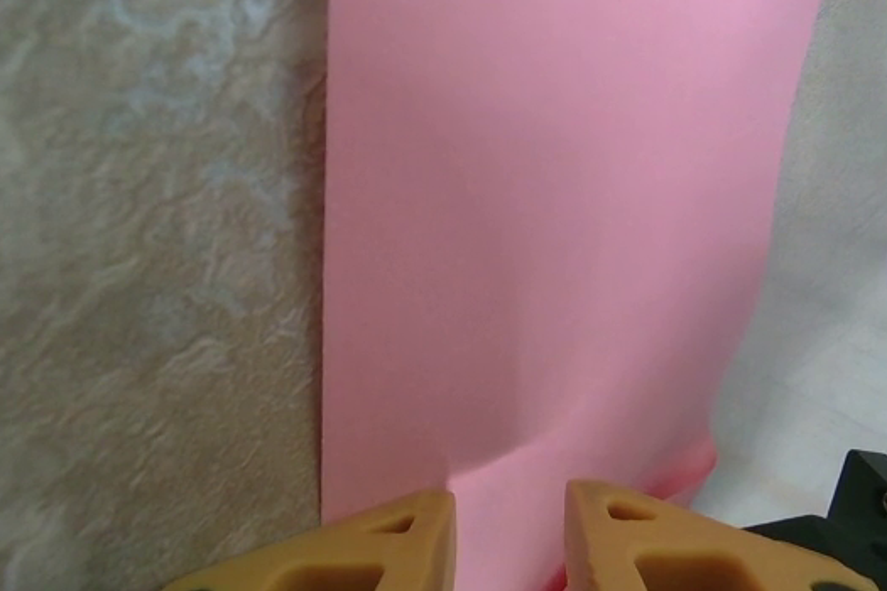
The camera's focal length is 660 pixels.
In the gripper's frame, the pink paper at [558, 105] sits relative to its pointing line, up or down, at 55 mm up.
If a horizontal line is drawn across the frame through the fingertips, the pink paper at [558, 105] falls above it.
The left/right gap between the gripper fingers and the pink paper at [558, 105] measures 6 mm right.
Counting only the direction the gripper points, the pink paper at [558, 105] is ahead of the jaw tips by 9 mm.
